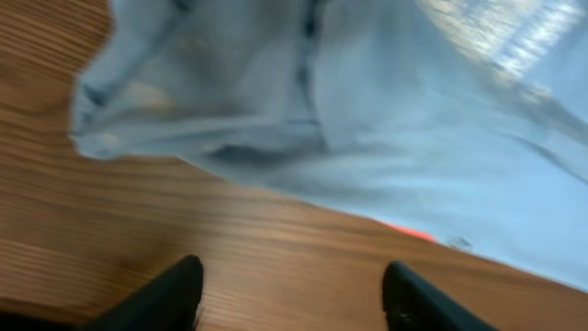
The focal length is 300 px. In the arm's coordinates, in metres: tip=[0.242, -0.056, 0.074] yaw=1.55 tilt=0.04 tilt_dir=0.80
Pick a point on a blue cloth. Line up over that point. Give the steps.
Blue cloth: pixel (392, 108)
Spot straight below the gripper: (289, 160)
Gap right in the image: about 0.053 m
Gap up in the image: about 0.029 m
Image right, in the arm's axes = (cos(yaw), sin(yaw)) = (cos(1.55), sin(1.55)) = (0.021, 1.000)
Image up, in the arm's axes = (-sin(yaw), cos(yaw)) = (-1.000, 0.021)
Move = gap right * image right + gap up * image up = 0.053 * (0.021, 1.000) + 0.029 * (-1.000, 0.021) = (-0.028, 0.054) m
Goal = tip + move = (0.242, -0.056) + (-0.028, 0.054) = (0.214, -0.002) m
Distance to move = sqrt((-0.028)^2 + 0.054^2) = 0.061 m
Lined up already (within 0.02 m)? 0.061 >= 0.02, so no
